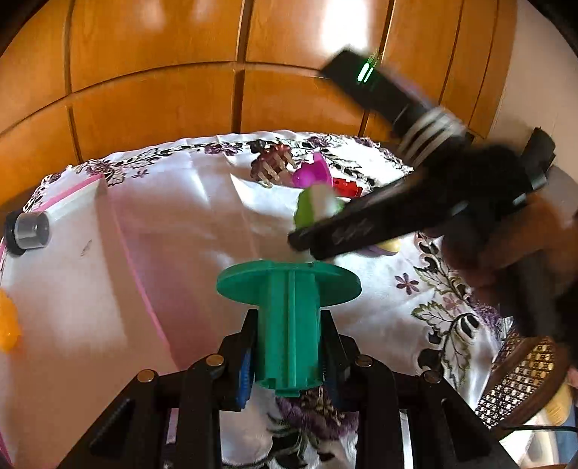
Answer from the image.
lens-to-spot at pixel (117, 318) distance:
5.1 inches
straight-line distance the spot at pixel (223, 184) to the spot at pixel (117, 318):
8.2 inches
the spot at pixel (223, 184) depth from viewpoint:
11.5 inches
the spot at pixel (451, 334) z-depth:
6.5 inches
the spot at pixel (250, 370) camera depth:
3.0 inches
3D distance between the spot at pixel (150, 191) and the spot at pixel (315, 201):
8.4 inches
